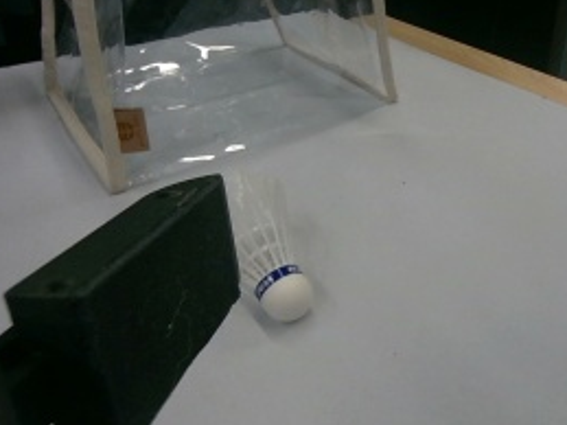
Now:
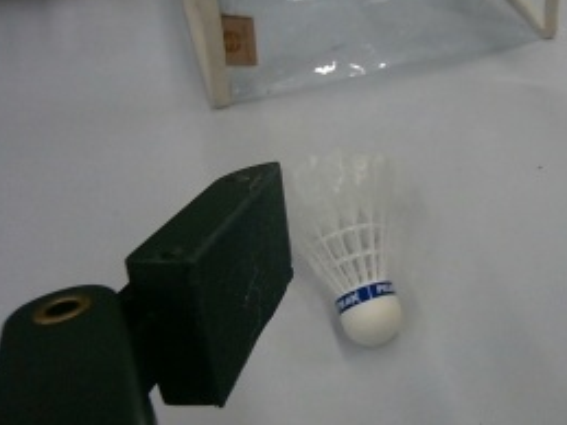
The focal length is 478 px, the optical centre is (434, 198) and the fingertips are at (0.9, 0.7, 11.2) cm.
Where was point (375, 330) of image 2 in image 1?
[291, 303]
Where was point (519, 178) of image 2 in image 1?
[391, 193]
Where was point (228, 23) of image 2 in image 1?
[121, 115]
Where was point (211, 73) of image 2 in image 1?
[107, 162]
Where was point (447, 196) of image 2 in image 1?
[334, 214]
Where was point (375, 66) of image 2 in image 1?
[254, 142]
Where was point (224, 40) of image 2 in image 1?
[118, 131]
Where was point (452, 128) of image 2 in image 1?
[328, 171]
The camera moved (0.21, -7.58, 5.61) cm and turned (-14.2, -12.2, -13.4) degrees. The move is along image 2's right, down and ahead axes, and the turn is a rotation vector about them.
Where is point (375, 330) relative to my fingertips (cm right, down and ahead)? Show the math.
Same point in image 1: (291, 303)
Lens distortion: small
Without the rotation = (291, 303) rotated by (14.2, 12.2, 13.4) degrees = (392, 159)
Parallax in y = 159 - 330 = -171 px
Pixels from centre = 159 - 198 = -39 px
Depth = (focal length * move down - pixels from centre * move ahead) / parallax = (478 * (-7.58) - (-39) * 5.61) / (-171) = (-3623.24 - (-218.79)) / (-171) = -3404.45 / (-171) = 19.9 cm
Right of the camera = (x - centre x) * depth / focal length = (375 - 434) * 19.9 / 478 = -2.5 cm
Down from the camera = (y - centre y) * depth / focal length = (330 - 198) * 19.9 / 478 = 5.5 cm
From the fingertips = (right, down, depth) - fingertips = (-2.5, 5.5, 19.9) - (0.9, 0.7, 11.2) = (-3.4, 4.8, 8.7) cm
Between the fingers? no
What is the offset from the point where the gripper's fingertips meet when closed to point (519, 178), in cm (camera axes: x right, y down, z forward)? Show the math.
Same point in image 1: (391, 193)
Lens distortion: small
Without the rotation = (391, 193) rotated by (14.2, 12.2, 13.4) degrees = (510, 74)
Parallax in y = 74 - 178 = -104 px
Pixels from centre = 74 - 198 = -124 px
Depth = (focal length * move down - pixels from centre * move ahead) / parallax = (478 * (-7.58) - (-124) * 5.61) / (-104) = (-3623.24 - (-695.64)) / (-104) = -2927.6 / (-104) = 28.1 cm
Right of the camera = (x - centre x) * depth / focal length = (519 - 434) * 28.1 / 478 = 5.0 cm
Down from the camera = (y - centre y) * depth / focal length = (178 - 198) * 28.1 / 478 = -1.2 cm
From the fingertips = (right, down, depth) - fingertips = (5.0, -1.2, 28.1) - (0.9, 0.7, 11.2) = (4.1, -1.9, 16.9) cm
Between the fingers? no
